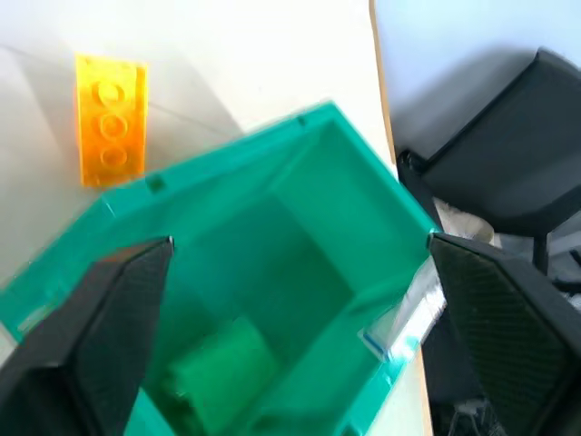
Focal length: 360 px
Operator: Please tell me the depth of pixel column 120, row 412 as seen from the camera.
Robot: 68 mm
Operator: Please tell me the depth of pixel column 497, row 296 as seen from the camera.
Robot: 70 mm
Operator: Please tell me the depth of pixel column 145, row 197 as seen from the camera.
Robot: 126 mm
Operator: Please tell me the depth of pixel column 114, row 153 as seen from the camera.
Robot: 181 mm
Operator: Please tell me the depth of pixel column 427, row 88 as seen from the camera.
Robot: 811 mm
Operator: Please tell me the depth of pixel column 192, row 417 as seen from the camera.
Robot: 164 mm
